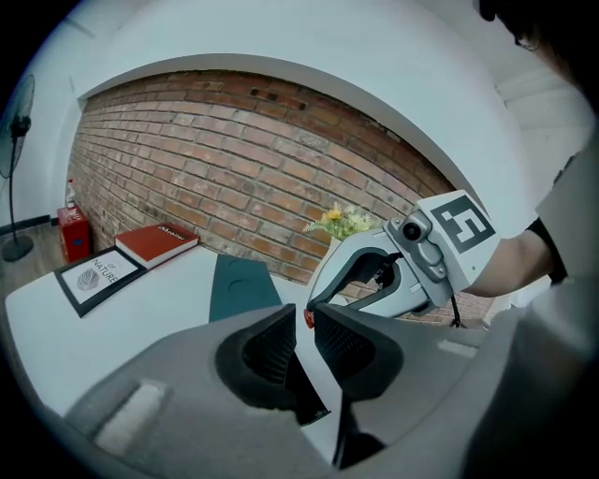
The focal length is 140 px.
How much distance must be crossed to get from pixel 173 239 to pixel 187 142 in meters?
0.38

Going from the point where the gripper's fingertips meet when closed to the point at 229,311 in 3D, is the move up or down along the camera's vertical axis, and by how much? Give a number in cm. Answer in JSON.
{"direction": "down", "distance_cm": 8.2}

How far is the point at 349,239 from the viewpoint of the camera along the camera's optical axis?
0.480 ft

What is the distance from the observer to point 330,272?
13.1 centimetres

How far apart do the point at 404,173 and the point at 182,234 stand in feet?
2.95

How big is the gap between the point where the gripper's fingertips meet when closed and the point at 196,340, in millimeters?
84

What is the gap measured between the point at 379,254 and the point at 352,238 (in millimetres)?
33

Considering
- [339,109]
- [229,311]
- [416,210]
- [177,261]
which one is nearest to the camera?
[416,210]

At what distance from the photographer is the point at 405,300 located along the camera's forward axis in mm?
102

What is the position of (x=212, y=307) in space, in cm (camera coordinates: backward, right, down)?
(-21.2, -15.6, 12.6)

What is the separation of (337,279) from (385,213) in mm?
501

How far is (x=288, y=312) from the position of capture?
91 millimetres

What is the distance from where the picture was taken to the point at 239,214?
1.578ft

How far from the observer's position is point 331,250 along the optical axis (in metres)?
0.39

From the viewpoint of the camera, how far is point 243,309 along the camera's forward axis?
24.1 cm

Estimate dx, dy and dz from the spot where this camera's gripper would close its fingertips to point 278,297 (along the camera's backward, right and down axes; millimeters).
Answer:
(-206, -61, 92)

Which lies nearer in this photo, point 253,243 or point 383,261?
point 383,261

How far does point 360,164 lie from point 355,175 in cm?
5.0

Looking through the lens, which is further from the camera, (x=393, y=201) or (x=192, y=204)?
(x=393, y=201)

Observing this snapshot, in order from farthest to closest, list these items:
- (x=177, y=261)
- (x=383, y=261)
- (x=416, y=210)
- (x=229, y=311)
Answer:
(x=177, y=261) → (x=229, y=311) → (x=383, y=261) → (x=416, y=210)

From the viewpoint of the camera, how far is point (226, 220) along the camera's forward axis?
0.48 metres

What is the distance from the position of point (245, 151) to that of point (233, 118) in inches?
5.92

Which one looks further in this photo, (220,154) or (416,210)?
(220,154)

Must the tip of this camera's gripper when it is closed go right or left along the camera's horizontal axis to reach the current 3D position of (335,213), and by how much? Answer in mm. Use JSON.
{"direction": "right", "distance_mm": 88}

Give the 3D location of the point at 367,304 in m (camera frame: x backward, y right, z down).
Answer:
(-0.109, 0.058, 0.059)

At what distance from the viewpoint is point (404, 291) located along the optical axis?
10.6 centimetres

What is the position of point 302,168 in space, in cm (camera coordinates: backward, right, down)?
(-45.9, 0.7, -23.3)
